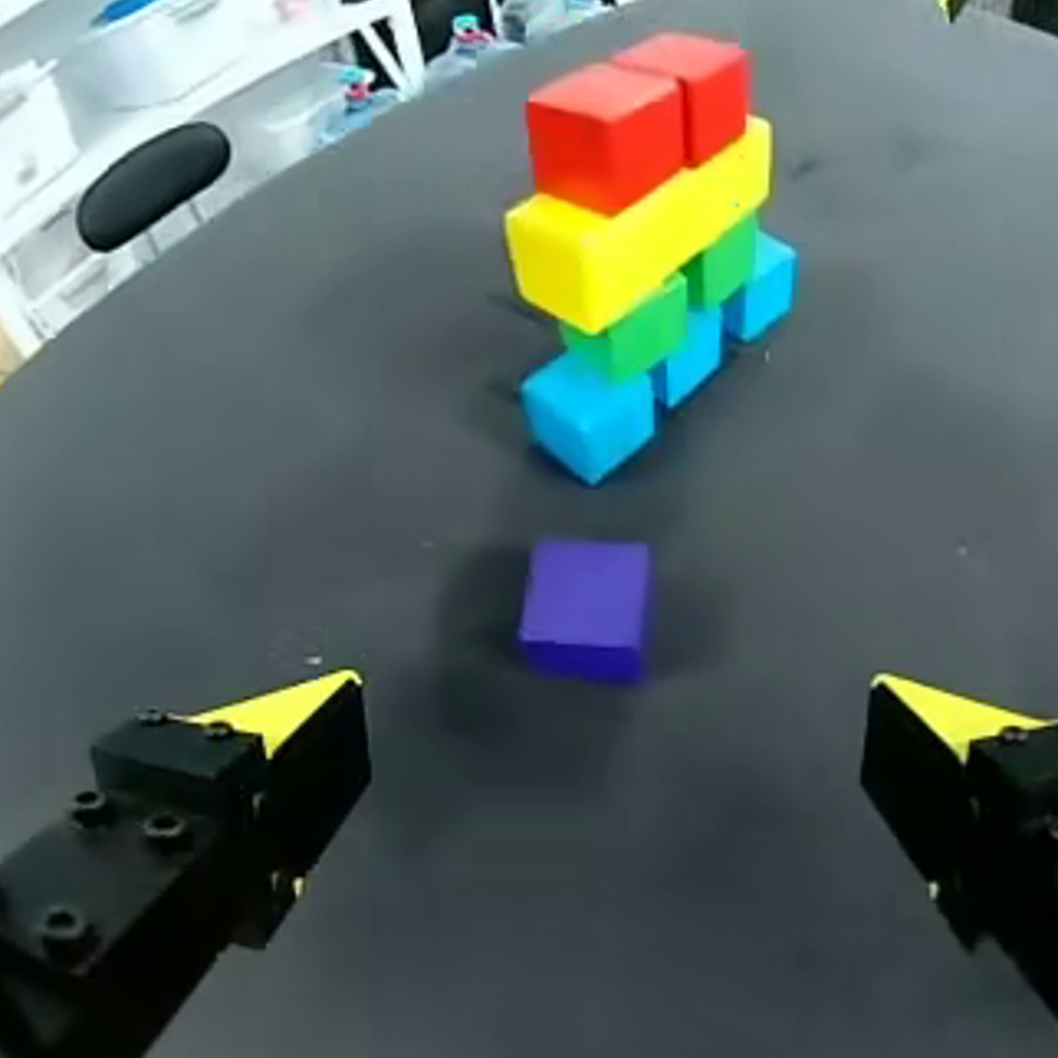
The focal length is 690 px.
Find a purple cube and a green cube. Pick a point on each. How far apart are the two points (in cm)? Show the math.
Purple cube: pixel (586, 599), depth ≈ 17.5 cm
Green cube: pixel (642, 336), depth ≈ 20.9 cm
Offset across the image ≈ 7.4 cm
Depth offset = 20.9 − 17.5 = 3.4 cm
Straight-line distance = √(offset across the image² + depth offset²) = √(7.4² + 3.4²) = 8.1 cm
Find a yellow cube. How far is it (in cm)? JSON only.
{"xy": [586, 267], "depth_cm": 17.6}
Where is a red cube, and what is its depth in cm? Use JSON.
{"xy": [606, 123], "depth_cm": 15.6}
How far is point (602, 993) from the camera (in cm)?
13.1
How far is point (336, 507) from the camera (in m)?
0.235
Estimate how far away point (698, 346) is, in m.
0.242
